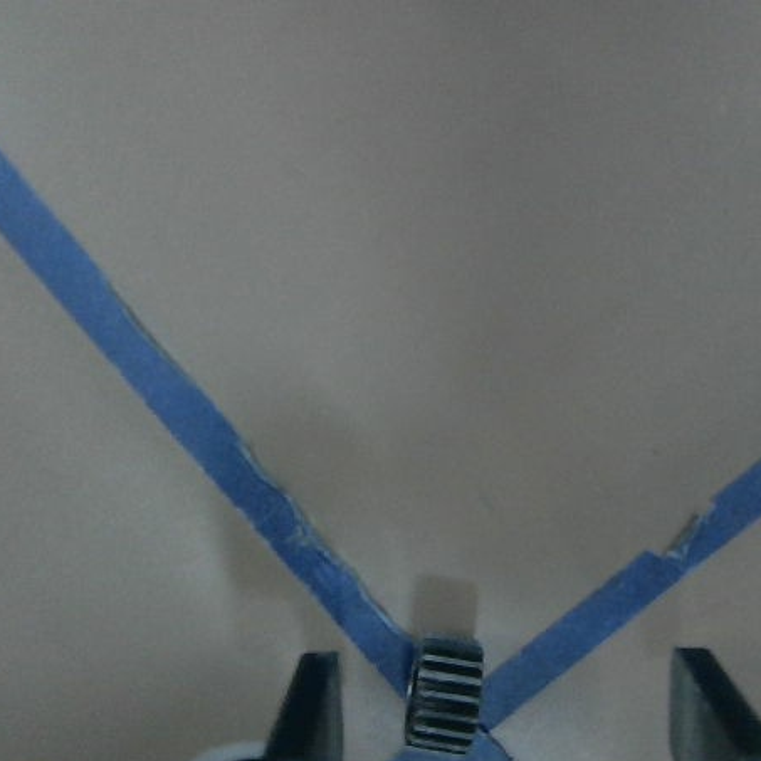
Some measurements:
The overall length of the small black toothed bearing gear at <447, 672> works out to 2.1 cm.
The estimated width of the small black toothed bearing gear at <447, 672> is 1.4 cm.
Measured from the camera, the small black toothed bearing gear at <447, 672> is 15.5 cm away.
